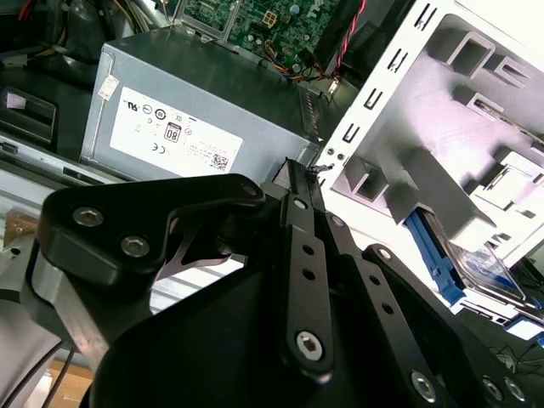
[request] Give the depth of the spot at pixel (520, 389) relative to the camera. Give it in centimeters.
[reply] 8.0 cm
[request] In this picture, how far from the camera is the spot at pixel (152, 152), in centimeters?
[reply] 21.8 cm
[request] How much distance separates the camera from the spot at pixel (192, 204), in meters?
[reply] 0.094 m
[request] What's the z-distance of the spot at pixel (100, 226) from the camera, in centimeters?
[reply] 7.4 cm
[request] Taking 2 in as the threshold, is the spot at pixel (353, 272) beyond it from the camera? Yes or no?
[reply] Yes
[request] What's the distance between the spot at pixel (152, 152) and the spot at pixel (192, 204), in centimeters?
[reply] 13.9 cm
